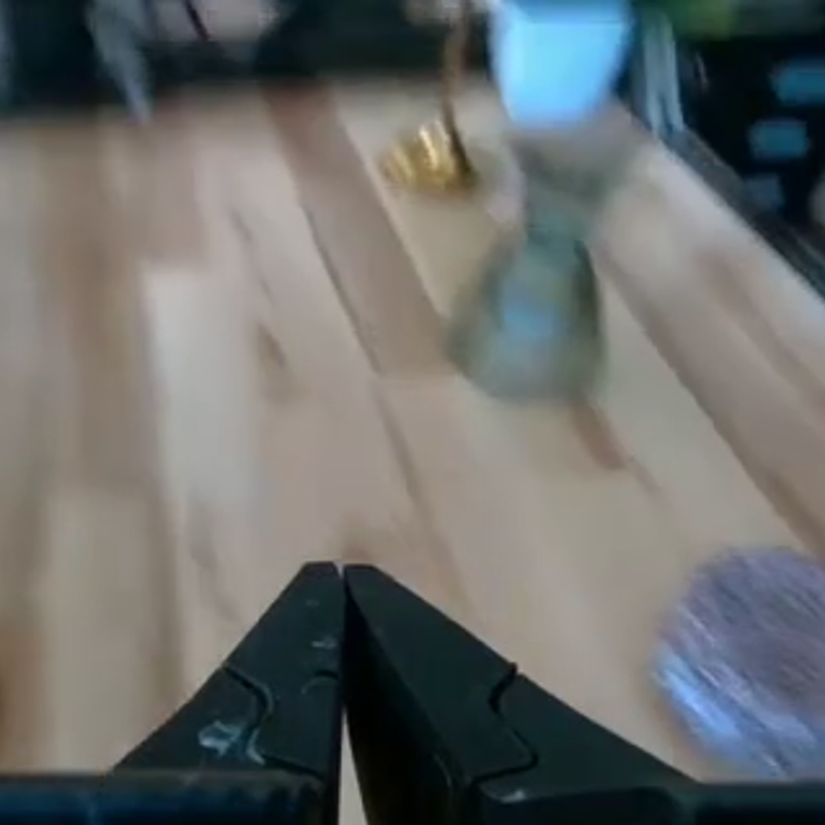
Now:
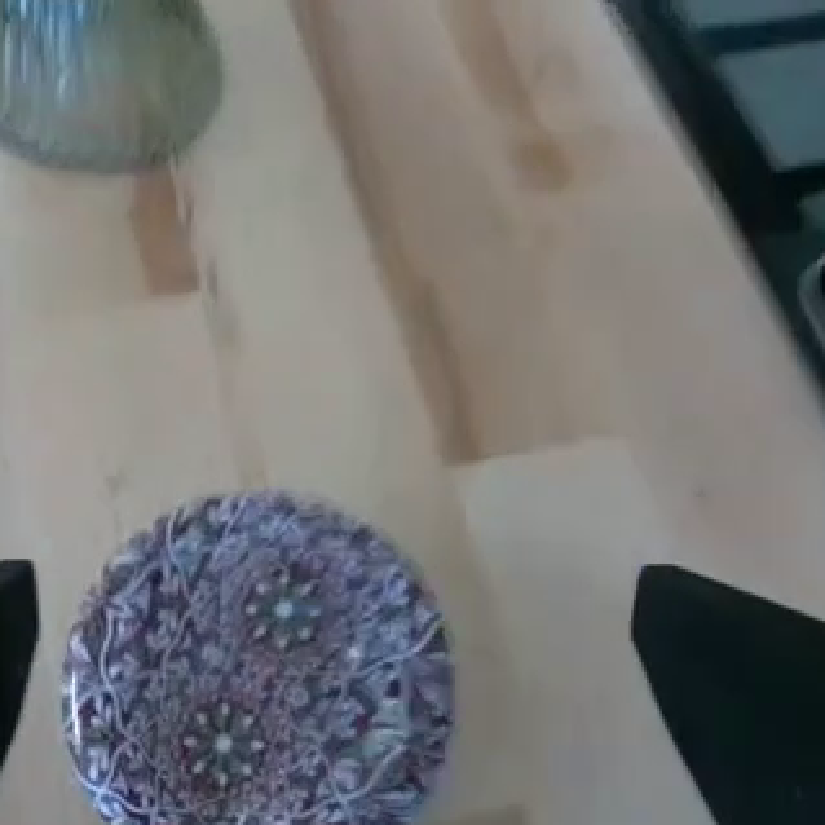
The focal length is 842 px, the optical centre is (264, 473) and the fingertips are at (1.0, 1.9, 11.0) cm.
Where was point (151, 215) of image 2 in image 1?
[587, 427]
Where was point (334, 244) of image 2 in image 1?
[707, 445]
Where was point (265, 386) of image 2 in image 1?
[691, 522]
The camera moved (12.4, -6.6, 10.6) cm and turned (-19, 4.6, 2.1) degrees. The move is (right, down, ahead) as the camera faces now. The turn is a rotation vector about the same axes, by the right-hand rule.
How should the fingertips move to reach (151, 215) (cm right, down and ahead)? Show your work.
Same point in image 1: (587, 427)
Lens distortion: small
With the camera's turn undone = (587, 427) rotated by (19, -4.6, -2.1) degrees = (526, 125)
Shift in x = 526 - 151 = 375 px
Pixels from centre = 526 - 264 = 262 px
Depth = (focal length * move right - pixels from centre * move ahead) / shift = (842 * 12.4 - 262 * 10.6) / 375 = (10440.8 - 2777.2) / 375 = 7663.6 / 375 = 20.4 cm
Right of the camera = (x - centre x) * depth / focal length = (151 - 264) * 20.4 / 842 = -2.7 cm
Down from the camera = (y - centre y) * depth / focal length = (215 - 473) * 20.4 / 842 = -6.3 cm
From the fingertips = (right, down, depth) - fingertips = (-2.7, -6.3, 20.4) - (1.0, 1.9, 11.0) = (-3.7, -8.2, 9.4) cm
Between the fingers? no
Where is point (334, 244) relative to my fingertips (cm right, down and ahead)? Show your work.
Same point in image 1: (707, 445)
Lens distortion: small
With the camera's turn undone = (707, 445) rotated by (19, -4.6, -2.1) degrees = (645, 142)
Shift in x = 645 - 334 = 311 px
Pixels from centre = 645 - 264 = 381 px
Depth = (focal length * move right - pixels from centre * move ahead) / shift = (842 * 12.4 - 381 * 10.6) / 311 = (10440.8 - 4038.6) / 311 = 6402.2 / 311 = 20.6 cm
Right of the camera = (x - centre x) * depth / focal length = (334 - 264) * 20.6 / 842 = 1.7 cm
Down from the camera = (y - centre y) * depth / focal length = (244 - 473) * 20.6 / 842 = -5.6 cm
From the fingertips = (right, down, depth) - fingertips = (1.7, -5.6, 20.6) - (1.0, 1.9, 11.0) = (0.7, -7.5, 9.6) cm
Between the fingers? no
